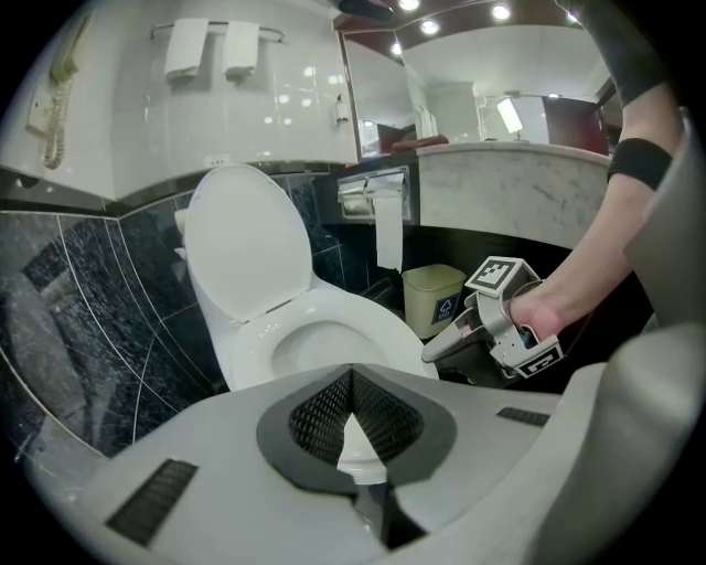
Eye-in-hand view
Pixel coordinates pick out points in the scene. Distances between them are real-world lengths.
measured distance the spot at <199, 275> to the spot at <269, 313>:
21.2 centimeters
the spot at <199, 275> distance from lens:
33.4 centimeters
Distance (the spot at <245, 373>, the spot at <363, 231>):
99.1 centimeters
the spot at <363, 231> range from camera:
107.1 centimeters
